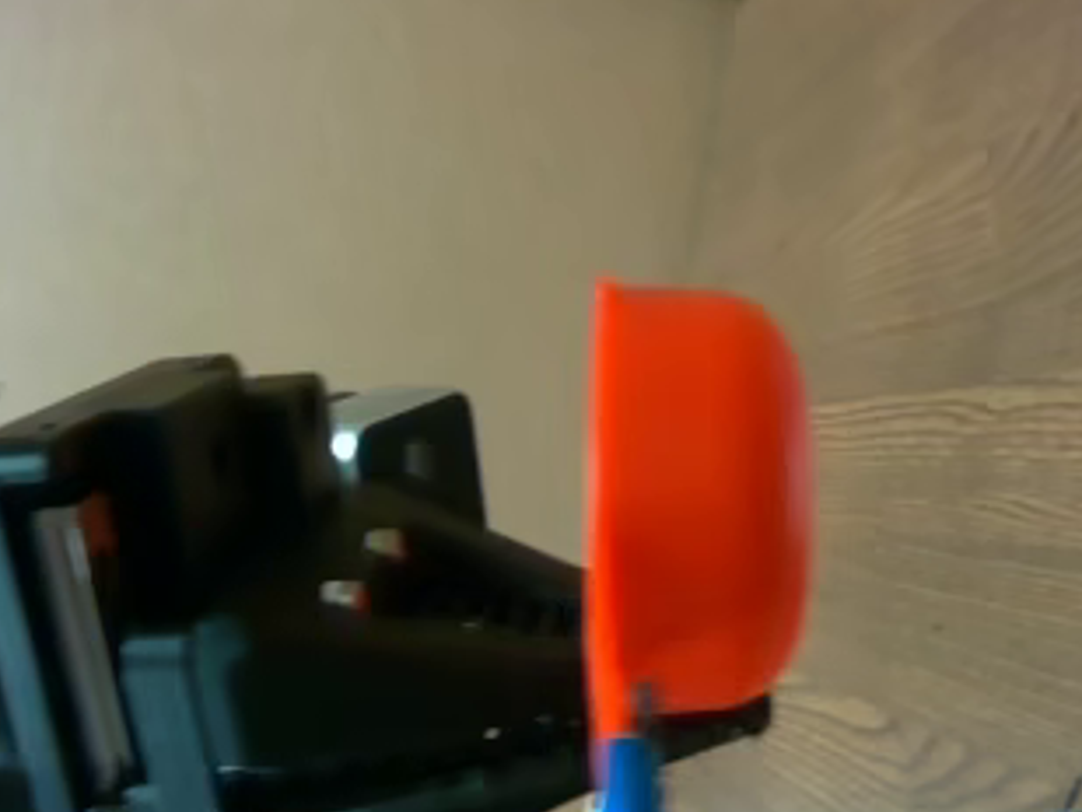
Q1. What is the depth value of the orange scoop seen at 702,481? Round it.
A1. 14 cm

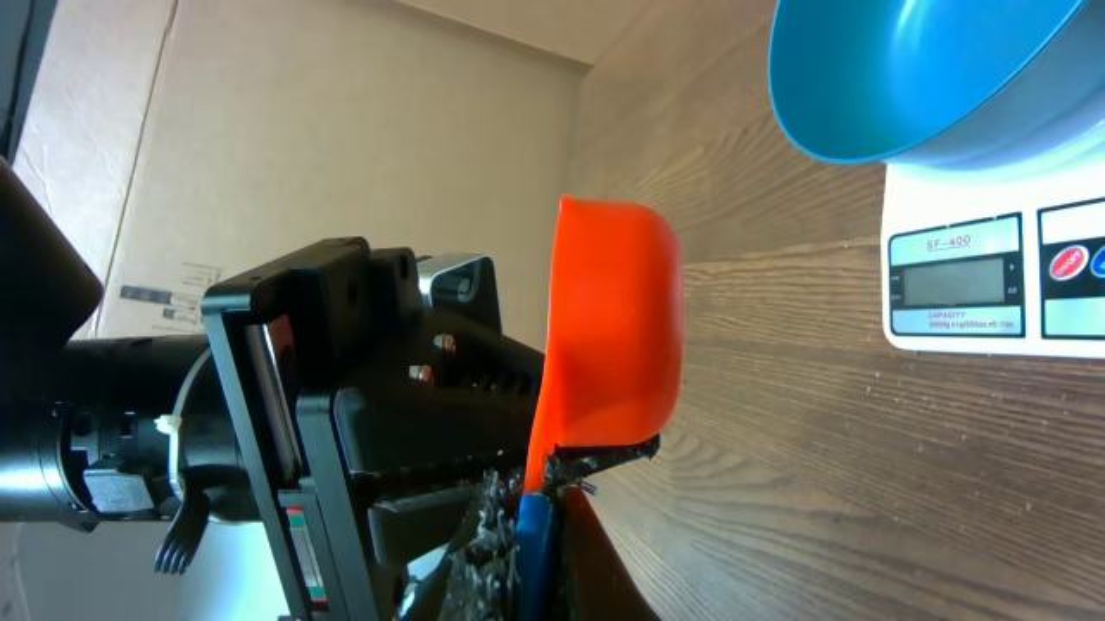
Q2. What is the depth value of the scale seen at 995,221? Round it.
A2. 26 cm

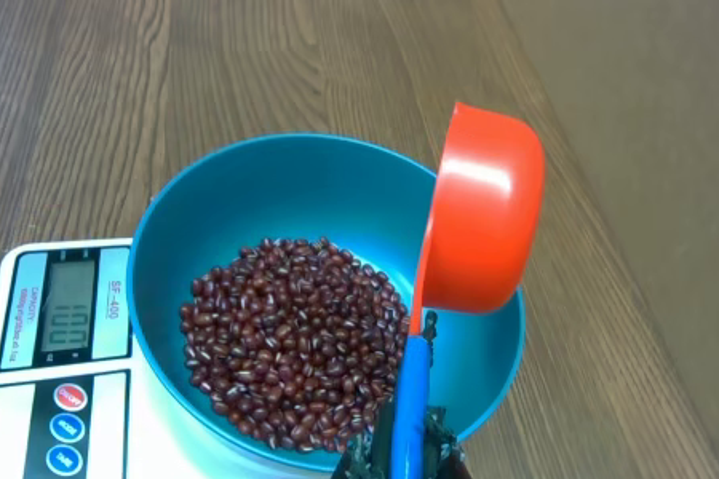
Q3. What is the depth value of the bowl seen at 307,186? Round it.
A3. 28 cm

